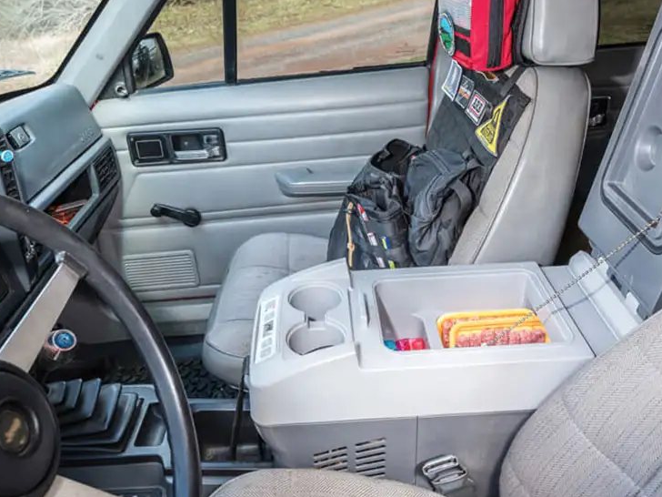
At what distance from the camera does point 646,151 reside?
1198 millimetres

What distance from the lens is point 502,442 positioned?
1259 mm

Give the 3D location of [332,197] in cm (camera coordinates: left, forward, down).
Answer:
(-1, 223, -17)

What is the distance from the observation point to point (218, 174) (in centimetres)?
220

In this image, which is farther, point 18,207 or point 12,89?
point 12,89

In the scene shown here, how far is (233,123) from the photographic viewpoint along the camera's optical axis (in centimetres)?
215

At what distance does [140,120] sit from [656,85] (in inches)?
59.9

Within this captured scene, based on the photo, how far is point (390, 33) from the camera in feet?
7.82

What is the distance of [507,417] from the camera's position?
4.00 feet

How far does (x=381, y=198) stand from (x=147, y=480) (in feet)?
2.88

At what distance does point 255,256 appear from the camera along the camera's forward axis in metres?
2.04

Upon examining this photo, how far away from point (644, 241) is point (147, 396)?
1144 mm

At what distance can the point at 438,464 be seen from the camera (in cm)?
126

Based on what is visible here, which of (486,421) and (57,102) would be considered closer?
(486,421)

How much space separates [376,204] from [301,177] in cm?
48

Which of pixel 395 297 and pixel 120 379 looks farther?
pixel 120 379

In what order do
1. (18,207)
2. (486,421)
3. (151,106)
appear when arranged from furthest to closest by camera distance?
1. (151,106)
2. (486,421)
3. (18,207)

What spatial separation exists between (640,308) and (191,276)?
1.56 metres

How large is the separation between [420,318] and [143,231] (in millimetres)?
1176

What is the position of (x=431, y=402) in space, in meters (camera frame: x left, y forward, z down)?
(-0.18, 1.19, 0.28)

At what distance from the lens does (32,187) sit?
1605 mm

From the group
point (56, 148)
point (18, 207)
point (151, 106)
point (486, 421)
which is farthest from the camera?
point (151, 106)

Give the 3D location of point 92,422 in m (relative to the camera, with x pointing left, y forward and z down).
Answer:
(0.51, 1.46, 0.37)
